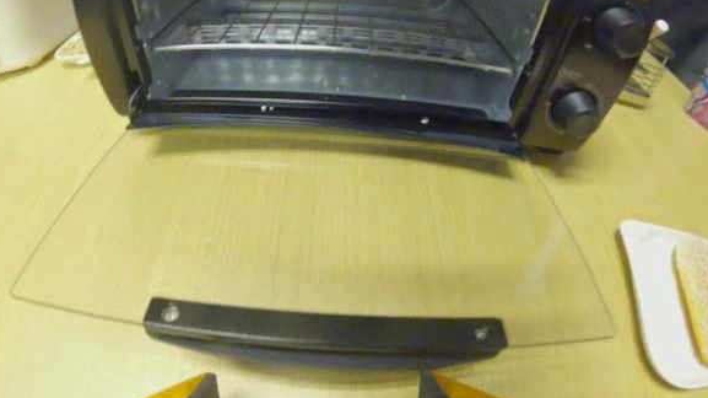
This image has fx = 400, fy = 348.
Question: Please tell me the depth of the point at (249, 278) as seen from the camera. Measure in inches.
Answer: 7.6

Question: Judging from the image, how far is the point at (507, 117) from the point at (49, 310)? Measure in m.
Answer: 0.309

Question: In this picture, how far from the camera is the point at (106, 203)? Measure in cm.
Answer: 21.5

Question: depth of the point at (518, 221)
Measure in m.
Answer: 0.243

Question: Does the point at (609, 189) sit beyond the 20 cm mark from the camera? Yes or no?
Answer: Yes.

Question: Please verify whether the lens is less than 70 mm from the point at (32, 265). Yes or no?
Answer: No.

